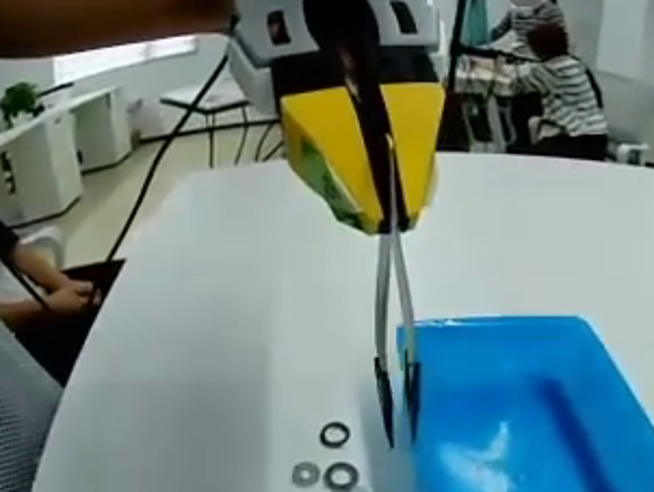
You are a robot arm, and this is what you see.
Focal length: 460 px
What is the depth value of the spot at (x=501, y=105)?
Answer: 88.9 inches.
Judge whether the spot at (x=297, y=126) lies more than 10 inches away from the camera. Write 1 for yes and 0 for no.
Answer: 0
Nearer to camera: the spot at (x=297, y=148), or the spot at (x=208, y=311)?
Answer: The spot at (x=297, y=148).
